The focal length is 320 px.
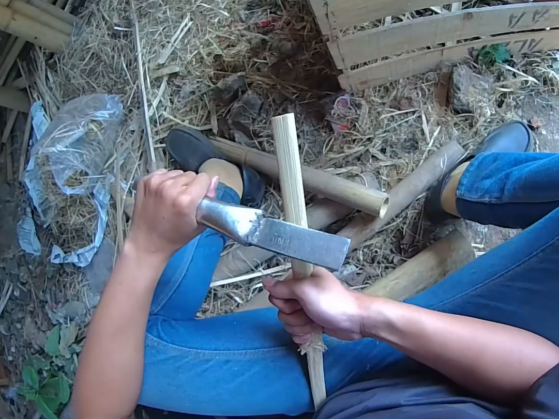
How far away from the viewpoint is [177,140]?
70.6cm

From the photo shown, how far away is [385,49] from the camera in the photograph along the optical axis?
48.4cm

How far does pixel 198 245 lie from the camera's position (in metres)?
0.520

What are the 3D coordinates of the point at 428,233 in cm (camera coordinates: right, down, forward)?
(29.0, 4.7, 57.3)

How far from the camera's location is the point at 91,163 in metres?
0.792

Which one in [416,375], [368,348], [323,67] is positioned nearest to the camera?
[416,375]

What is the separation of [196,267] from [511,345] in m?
0.454

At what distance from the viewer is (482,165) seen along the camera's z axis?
421 millimetres

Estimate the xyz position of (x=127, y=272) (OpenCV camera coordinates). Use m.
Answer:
(-0.169, 0.068, 0.318)

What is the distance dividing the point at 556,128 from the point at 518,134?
0.556ft

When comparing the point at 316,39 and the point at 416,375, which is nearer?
the point at 416,375

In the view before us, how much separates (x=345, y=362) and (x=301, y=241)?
0.203m

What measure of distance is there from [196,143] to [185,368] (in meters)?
0.480

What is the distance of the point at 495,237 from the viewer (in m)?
0.529

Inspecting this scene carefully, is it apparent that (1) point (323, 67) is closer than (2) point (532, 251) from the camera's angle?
No

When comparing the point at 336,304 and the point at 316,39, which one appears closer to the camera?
the point at 336,304

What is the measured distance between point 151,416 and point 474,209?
2.835ft

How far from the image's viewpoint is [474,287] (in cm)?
31.7

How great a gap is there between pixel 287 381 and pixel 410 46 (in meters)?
0.577

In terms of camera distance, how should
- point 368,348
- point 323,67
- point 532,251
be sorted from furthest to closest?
1. point 323,67
2. point 368,348
3. point 532,251

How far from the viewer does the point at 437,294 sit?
0.377 metres

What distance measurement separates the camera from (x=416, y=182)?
553mm

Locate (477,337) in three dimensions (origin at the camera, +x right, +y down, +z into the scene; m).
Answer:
(0.190, 0.127, 0.248)
